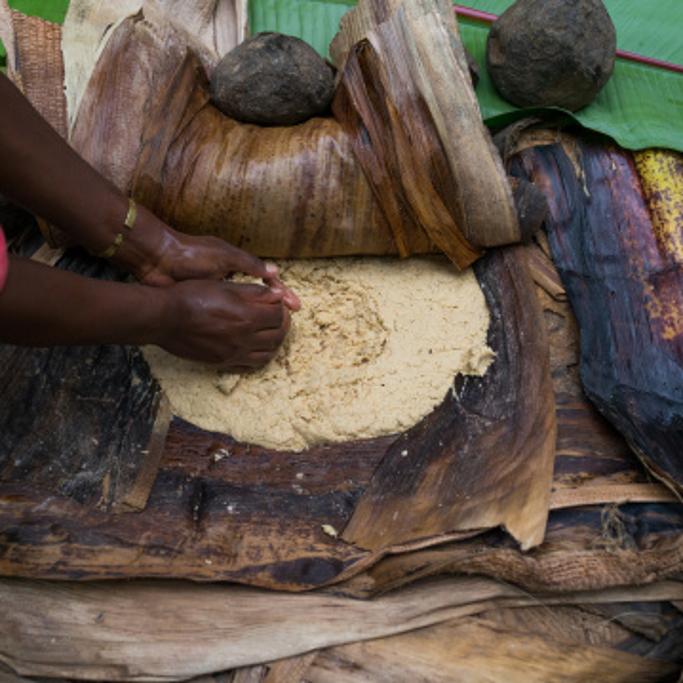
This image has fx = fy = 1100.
Query: How far apart are the dark stone seen at (273, 80) and the dough seen at (345, 356) in real space, point to point? Answer in a sentence.
Result: The dough seen at (345, 356) lies at a distance from the dark stone seen at (273, 80) of about 0.34 metres.
Query: How far apart are pixel (507, 465) and pixel (191, 204) in real space, point to point? Answer in a sentence.
Result: Pixel (191, 204) lies at a distance from pixel (507, 465) of about 0.47 metres.
Query: How far apart are pixel (518, 550) and pixel (600, 35) in real space, point to point? Answer in a sentence.
Result: Pixel (600, 35) lies at a distance from pixel (518, 550) of about 0.64 metres.
Query: How far away does the dough seen at (345, 356) sit from the point where this was shot? Answer in a sentence.
Result: From the lens, the dough seen at (345, 356) is about 1.27 metres away.
Query: From this vantage point, how far off is pixel (600, 35)? Answer in a sentence.
Result: Seen from the camera, pixel (600, 35) lies at a depth of 1.34 metres.
Query: How much farther than pixel (518, 550) is the dark stone seen at (273, 80) from the camera? Answer in a sentence.
Result: How much farther the dark stone seen at (273, 80) is than pixel (518, 550) from the camera: 0.20 metres.
Query: Say the depth of pixel (507, 465). Answer in a sentence.
Result: The distance from the camera to pixel (507, 465) is 1.16 metres.
